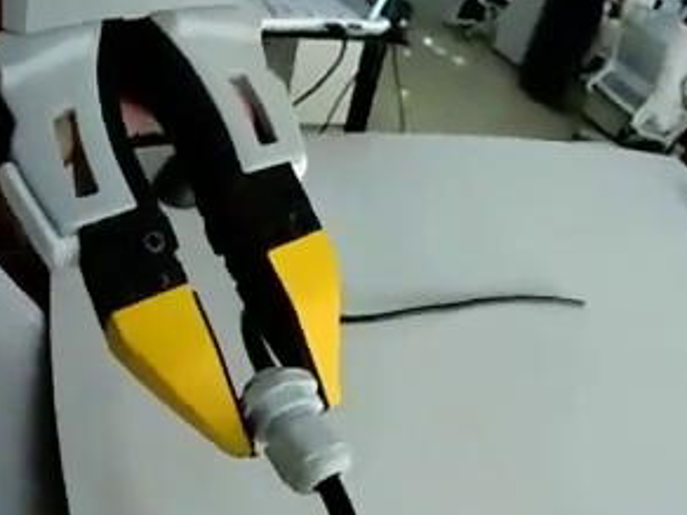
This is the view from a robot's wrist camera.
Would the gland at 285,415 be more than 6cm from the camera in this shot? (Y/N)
Y.
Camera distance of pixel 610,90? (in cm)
229.4cm.
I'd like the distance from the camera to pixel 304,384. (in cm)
12.0cm.
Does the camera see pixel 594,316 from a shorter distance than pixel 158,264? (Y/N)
N.
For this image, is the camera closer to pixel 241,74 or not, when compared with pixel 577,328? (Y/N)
Y.
